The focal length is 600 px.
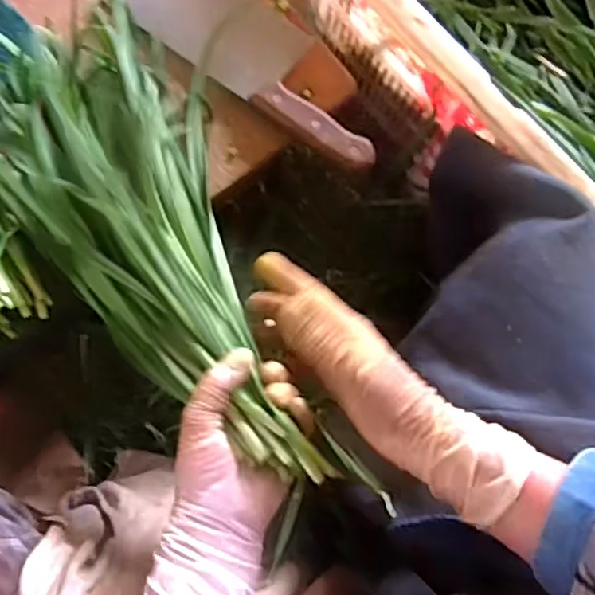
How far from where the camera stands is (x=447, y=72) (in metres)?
0.513

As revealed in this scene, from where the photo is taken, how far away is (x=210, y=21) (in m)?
0.543

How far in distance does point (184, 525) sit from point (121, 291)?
0.542ft

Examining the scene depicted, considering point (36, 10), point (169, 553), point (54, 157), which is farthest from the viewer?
point (36, 10)

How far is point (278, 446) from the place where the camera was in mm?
378

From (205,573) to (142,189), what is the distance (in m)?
0.258

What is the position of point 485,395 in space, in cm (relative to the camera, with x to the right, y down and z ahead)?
(13.3, 6.8, 44.8)

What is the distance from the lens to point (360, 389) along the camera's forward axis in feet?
1.141

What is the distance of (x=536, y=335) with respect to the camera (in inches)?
17.60

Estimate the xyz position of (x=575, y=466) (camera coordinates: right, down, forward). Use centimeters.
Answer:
(14.9, 9.0, 34.3)

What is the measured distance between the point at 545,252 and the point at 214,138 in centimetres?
29.5

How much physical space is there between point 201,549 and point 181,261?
0.183 meters

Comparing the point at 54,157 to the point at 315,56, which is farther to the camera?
the point at 315,56

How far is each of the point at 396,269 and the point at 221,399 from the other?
0.516 metres

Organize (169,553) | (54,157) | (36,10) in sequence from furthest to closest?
(36,10) → (54,157) → (169,553)

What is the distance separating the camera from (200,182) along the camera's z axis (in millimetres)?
501

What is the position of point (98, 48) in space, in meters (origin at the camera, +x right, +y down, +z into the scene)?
(-0.187, -0.234, 0.539)

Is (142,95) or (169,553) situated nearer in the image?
(169,553)

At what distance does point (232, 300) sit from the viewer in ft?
1.456

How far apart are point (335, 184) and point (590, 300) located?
46.7 cm

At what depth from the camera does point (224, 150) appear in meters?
0.538

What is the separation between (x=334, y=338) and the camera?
353 millimetres
